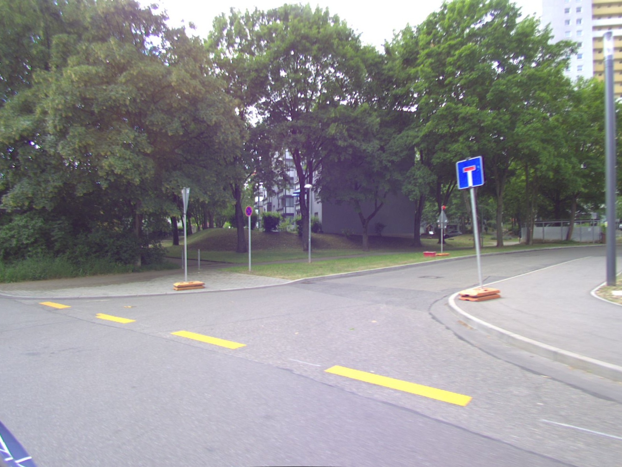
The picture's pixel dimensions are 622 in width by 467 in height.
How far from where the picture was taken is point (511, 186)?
151 ft

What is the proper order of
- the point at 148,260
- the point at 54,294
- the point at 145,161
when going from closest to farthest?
the point at 54,294, the point at 145,161, the point at 148,260

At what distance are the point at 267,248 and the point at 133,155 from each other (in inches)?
939

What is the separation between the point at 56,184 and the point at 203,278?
6.51m

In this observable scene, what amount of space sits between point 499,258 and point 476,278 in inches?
414

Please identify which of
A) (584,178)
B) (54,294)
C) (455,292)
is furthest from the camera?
(584,178)

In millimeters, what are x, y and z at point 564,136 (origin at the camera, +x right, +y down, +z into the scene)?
(20743, -7686, 32386)

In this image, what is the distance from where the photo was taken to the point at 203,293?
10833mm

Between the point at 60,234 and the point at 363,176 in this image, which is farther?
the point at 363,176

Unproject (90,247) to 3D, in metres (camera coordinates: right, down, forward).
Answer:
(-10.15, 0.62, 17.56)

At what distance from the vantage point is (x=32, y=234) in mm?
16301

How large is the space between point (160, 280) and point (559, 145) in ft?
96.4

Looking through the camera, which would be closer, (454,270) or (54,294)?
(54,294)

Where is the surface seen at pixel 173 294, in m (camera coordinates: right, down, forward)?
(-3.83, 1.63, 10.67)

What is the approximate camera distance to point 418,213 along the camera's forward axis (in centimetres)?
4176

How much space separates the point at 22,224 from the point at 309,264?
1283 centimetres

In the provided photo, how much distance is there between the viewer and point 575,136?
3212 cm

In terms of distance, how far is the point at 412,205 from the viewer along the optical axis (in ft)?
155

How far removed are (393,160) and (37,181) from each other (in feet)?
81.3

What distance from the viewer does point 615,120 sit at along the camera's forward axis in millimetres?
9498

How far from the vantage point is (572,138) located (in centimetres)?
3225

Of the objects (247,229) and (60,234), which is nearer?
(60,234)

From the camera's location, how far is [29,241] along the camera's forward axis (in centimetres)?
1586
